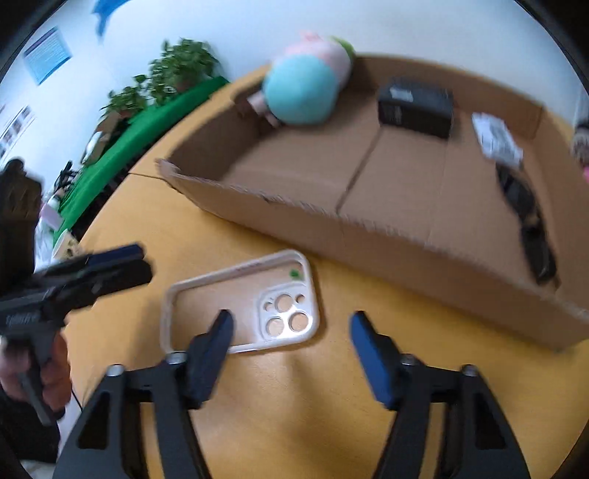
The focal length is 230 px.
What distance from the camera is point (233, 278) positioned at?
21.4cm

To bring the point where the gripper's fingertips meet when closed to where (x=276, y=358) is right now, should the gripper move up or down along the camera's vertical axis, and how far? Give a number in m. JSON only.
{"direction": "down", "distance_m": 0.047}

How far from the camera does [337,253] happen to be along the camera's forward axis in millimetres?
164

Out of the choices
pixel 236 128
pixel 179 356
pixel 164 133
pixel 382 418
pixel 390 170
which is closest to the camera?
pixel 179 356

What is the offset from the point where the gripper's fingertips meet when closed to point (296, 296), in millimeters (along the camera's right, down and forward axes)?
(3, -1, 56)

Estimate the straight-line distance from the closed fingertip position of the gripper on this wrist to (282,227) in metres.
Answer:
0.070

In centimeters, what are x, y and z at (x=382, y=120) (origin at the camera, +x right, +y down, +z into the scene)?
(12.5, -18.2, 25.3)

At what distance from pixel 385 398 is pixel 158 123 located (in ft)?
3.796

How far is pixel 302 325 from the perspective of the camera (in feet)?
0.561

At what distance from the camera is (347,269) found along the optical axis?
0.612 feet

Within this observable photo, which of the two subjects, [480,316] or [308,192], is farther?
[308,192]

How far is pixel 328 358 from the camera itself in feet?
0.509

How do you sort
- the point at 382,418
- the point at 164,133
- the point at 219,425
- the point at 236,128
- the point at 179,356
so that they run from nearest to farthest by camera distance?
the point at 179,356 → the point at 382,418 → the point at 219,425 → the point at 236,128 → the point at 164,133

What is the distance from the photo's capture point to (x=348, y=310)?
0.169m

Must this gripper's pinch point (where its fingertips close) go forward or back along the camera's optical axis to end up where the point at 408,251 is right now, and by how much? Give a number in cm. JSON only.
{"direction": "back", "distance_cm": 2.1}

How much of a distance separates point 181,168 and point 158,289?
0.147 metres

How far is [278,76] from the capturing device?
0.770 ft

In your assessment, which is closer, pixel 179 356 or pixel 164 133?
pixel 179 356

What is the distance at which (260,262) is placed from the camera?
0.676 feet

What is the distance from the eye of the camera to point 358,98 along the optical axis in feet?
1.063

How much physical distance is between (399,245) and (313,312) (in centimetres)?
9.0

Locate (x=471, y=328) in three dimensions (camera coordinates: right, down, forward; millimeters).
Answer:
(143, 60, 129)

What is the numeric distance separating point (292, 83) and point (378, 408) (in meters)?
0.350

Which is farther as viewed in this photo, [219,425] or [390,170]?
[390,170]

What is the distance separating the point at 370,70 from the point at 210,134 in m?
0.293

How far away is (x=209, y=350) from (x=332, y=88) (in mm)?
317

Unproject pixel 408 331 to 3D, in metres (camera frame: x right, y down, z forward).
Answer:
(0.089, 0.059, 0.147)
